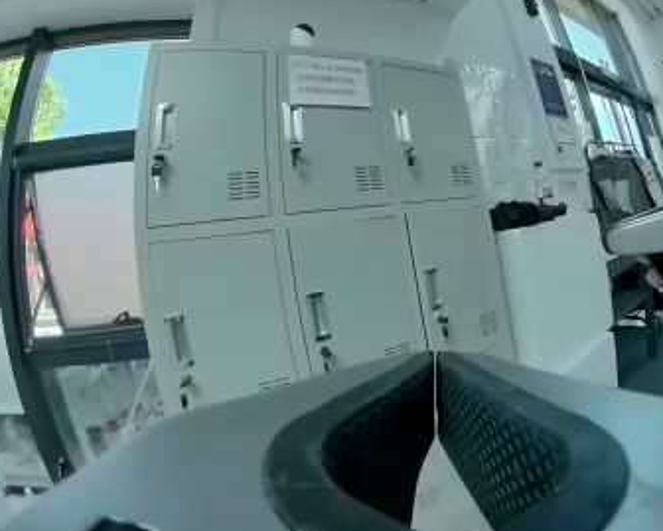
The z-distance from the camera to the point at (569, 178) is 149.0 cm.
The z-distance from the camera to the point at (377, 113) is 74.3 cm.
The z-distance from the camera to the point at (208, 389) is 65.9 cm.
